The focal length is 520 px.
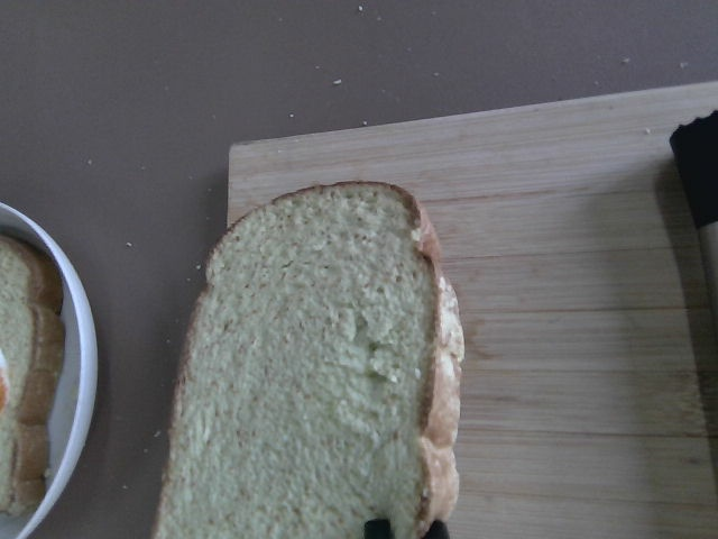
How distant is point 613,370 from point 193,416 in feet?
0.506

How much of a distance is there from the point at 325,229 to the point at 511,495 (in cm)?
12.4

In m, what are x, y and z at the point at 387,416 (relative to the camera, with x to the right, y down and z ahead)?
(0.008, 0.041, 0.144)

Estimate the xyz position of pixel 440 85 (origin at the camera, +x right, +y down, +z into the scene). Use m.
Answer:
(0.038, -0.087, 0.248)

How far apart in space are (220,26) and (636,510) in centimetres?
30.4

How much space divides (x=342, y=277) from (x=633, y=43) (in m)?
0.171

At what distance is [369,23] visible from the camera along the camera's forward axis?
0.867ft

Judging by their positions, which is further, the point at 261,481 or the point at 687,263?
the point at 687,263

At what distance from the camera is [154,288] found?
27.4 cm

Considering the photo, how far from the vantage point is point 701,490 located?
18.3cm

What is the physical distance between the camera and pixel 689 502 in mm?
184

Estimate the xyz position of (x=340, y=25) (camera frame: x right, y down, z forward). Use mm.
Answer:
(-10, -126, 269)

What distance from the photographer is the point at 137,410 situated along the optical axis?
26.4 centimetres

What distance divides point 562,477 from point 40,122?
1.124 feet

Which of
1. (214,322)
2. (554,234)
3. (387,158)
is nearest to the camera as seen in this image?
(214,322)

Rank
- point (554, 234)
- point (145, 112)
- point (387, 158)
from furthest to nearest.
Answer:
point (145, 112), point (387, 158), point (554, 234)

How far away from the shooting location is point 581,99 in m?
0.217

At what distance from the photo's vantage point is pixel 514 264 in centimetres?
21.2

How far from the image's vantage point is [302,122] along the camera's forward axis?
0.266 m

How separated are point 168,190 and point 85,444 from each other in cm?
14.0

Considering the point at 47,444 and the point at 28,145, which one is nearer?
the point at 47,444

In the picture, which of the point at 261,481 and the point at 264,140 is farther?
the point at 264,140

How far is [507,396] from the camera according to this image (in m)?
0.205
